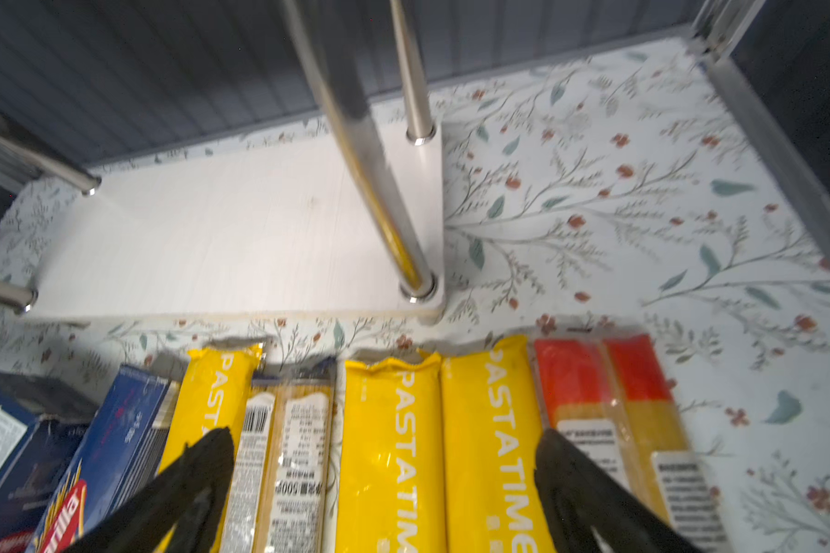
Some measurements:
Question: If the outer yellow packet at (x=214, y=392) were pushed farther away from the gripper in the camera view, which side of the gripper would it end up on, right or left?
(A) left
(B) right
Answer: (A)

Question: If the gripper is at the image centre, which way, right or left, must it move in the image to get away from the outer yellow packet at (x=214, y=392)?
(A) left
(B) right
Answer: (B)

